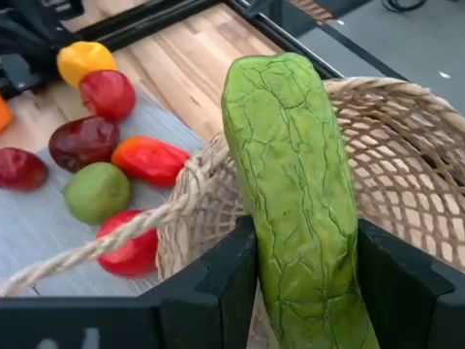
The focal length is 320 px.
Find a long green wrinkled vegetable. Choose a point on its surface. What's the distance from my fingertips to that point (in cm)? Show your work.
Where the fingertips would meet: at (311, 229), depth ≈ 10.9 cm
Long green wrinkled vegetable: at (292, 184), depth ≈ 9.3 cm
Forward = object depth - fingertip depth = 9.3 - 10.9 = -1.6 cm
Right of the fingertips ≈ -0.7 cm
Down from the fingertips ≈ -1.6 cm
Total distance = √(forward² + right² + down²) = √((-1.6)² + (-0.7)² + (-1.6)²) = 2.4 cm
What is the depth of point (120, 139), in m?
0.492
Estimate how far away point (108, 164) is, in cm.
40.7
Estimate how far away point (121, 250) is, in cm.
34.2
